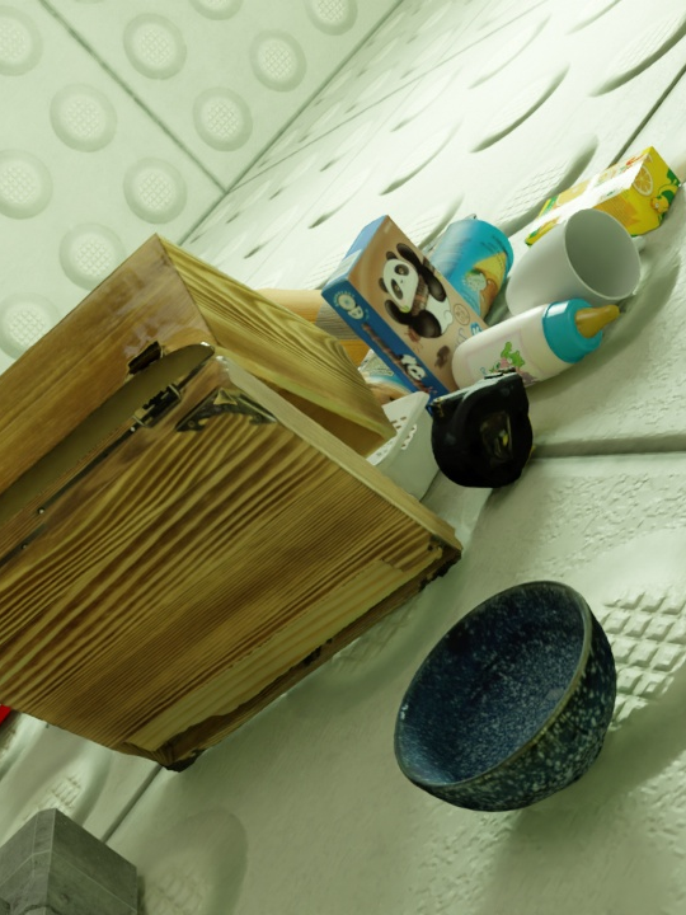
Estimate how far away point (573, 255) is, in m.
0.845
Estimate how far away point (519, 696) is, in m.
0.509
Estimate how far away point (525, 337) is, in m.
0.818
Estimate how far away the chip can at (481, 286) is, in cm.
100.1
